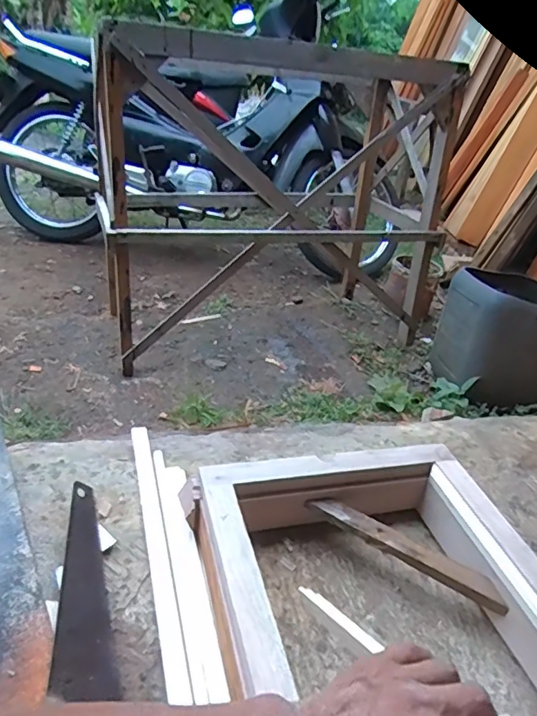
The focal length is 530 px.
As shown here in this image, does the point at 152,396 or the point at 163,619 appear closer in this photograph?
the point at 163,619

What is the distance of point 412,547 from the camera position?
77.7 centimetres

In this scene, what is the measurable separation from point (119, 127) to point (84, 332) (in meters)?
0.61

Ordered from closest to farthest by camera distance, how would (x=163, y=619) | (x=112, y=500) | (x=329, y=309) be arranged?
(x=163, y=619), (x=112, y=500), (x=329, y=309)

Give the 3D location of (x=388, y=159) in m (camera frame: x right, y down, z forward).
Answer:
(0.407, -0.670, 1.772)

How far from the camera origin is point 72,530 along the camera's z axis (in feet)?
2.49

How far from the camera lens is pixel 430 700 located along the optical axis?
32.2cm

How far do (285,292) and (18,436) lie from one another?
1.20 meters

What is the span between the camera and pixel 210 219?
7.265ft

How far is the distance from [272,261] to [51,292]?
0.97 metres

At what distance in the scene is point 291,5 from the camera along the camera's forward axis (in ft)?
6.36

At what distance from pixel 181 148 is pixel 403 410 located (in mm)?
1465

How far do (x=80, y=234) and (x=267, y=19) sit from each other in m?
1.14

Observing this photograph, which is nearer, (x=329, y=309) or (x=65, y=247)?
(x=329, y=309)

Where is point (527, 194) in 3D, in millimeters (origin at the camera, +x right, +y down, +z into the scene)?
(1024, -645, 2075)

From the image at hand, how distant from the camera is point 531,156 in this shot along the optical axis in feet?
7.58

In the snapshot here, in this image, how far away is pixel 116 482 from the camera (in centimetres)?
90.6

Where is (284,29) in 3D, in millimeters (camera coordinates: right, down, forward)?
(62, -1259, 2010)

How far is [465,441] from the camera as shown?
113.1 cm

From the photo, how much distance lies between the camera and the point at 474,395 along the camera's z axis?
4.560 feet

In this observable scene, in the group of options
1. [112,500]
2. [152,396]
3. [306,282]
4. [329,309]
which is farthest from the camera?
[306,282]

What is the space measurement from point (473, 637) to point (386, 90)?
157.0 centimetres

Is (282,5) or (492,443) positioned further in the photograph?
(282,5)
